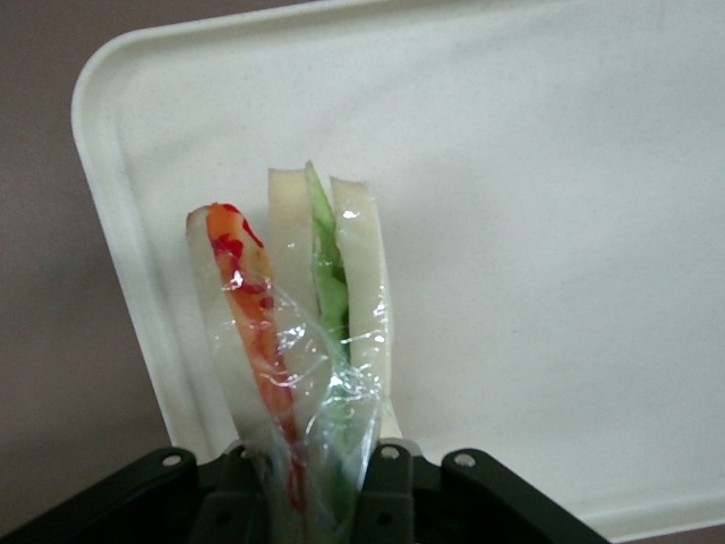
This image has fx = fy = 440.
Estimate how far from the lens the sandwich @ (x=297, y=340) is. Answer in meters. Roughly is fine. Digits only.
0.11
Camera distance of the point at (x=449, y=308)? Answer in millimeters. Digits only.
198
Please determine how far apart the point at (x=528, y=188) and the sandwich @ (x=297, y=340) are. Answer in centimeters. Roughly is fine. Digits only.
13
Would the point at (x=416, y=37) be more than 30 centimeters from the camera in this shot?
no
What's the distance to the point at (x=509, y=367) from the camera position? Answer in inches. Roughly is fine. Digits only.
8
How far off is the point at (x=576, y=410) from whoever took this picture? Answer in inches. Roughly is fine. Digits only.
9
